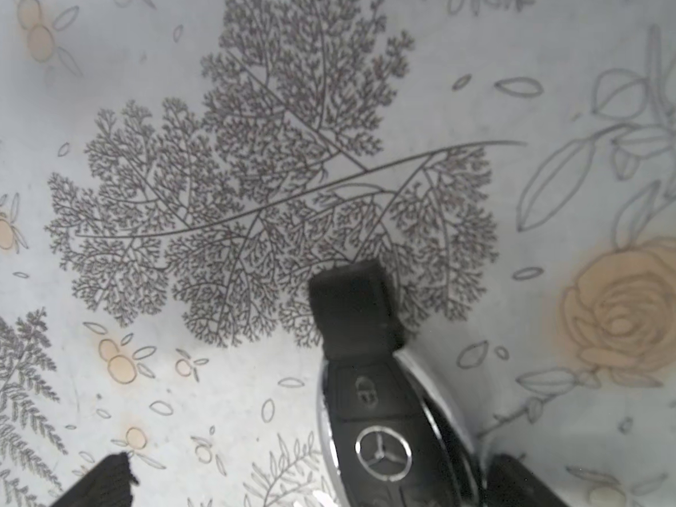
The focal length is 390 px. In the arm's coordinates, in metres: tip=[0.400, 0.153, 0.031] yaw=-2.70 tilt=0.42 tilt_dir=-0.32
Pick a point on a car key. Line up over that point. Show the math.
Car key: at (391, 427)
Spot straight below the gripper: (315, 463)
Gap right in the image ≈ 0.019 m
Gap up in the image ≈ 0.015 m
Image right, in the arm's axes = (cos(yaw), sin(yaw)) = (cos(-2.70), sin(-2.70)) = (-0.904, -0.427)
Image up, in the arm's axes = (-sin(yaw), cos(yaw)) = (0.427, -0.904)
Move = gap right · image right + gap up · image up = 0.019 · (-0.904, -0.427) + 0.015 · (0.427, -0.904) = (-0.011, -0.022) m
Goal = tip + move = (0.400, 0.153) + (-0.011, -0.022) = (0.389, 0.131) m
Length of the move = √((-0.011)² + (-0.022)²) = 0.025 m
Lined up before moving (within 0.02 m)? 0.025 ≥ 0.02, so no
